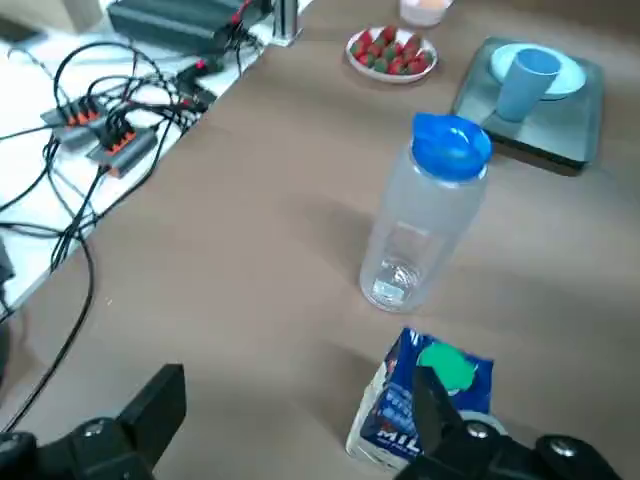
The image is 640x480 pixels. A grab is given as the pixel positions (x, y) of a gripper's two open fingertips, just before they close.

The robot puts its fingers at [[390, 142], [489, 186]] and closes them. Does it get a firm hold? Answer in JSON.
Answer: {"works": true}

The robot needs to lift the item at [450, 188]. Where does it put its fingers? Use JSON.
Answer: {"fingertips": [[391, 144], [491, 183]]}

